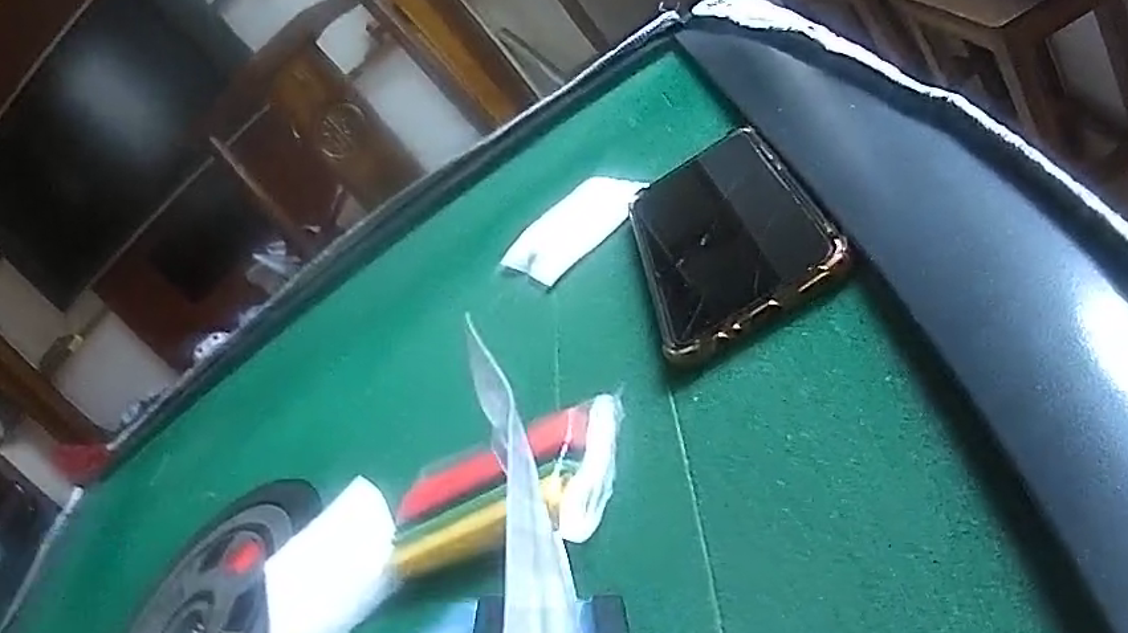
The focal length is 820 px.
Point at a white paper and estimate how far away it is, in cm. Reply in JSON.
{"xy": [569, 232], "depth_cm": 46.3}
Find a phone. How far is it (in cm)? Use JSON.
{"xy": [741, 245], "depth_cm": 32.1}
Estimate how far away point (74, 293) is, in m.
2.576
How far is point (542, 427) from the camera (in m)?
0.311
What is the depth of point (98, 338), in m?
2.784
